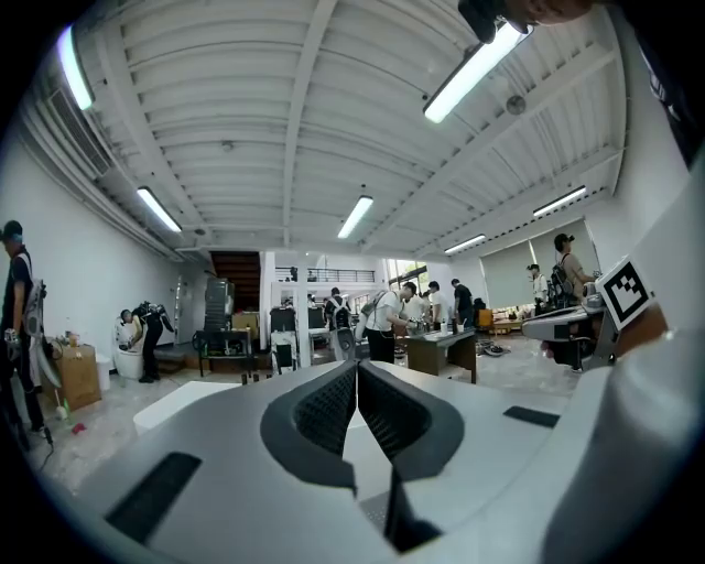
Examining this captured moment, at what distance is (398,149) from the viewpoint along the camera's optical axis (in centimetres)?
159.1

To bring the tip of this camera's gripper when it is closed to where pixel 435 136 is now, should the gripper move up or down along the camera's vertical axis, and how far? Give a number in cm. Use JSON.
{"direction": "up", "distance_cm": 162.4}

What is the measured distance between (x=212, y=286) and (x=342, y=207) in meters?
3.173

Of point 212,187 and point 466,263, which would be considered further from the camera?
point 466,263

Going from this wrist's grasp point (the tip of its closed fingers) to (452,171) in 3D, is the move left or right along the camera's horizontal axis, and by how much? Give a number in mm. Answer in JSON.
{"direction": "right", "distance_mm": 1212}

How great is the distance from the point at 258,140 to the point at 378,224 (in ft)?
8.270

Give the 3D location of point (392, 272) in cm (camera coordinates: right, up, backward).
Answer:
(130.1, 21.4, -562.4)

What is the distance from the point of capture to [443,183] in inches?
74.40

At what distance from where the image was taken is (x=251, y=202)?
7.252 ft

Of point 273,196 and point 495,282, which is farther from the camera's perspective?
point 495,282

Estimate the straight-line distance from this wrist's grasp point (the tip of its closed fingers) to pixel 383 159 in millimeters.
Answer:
2236

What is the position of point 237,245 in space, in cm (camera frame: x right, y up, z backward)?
(-244.9, 70.5, -301.7)

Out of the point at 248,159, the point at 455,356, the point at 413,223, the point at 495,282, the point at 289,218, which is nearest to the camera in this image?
the point at 248,159

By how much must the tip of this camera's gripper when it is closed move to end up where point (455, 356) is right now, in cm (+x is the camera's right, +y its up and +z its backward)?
(137.6, -101.6, -185.5)

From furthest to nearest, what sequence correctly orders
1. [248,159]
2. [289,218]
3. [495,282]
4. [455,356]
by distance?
[495,282] → [289,218] → [455,356] → [248,159]

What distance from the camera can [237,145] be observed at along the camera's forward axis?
126.8cm

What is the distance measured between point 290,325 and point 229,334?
1.213 meters

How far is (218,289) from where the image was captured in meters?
2.982

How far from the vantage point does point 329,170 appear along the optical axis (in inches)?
73.45

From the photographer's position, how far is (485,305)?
14.683 ft

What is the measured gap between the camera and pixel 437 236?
13.142 ft

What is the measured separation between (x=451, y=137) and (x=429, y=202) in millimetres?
1276

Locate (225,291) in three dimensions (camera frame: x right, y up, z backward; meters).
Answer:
(-2.773, -0.269, -3.034)

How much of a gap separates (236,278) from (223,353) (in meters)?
1.920

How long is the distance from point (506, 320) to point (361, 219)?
477.5cm

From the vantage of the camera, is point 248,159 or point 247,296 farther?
point 247,296

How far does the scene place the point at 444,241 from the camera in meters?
4.078
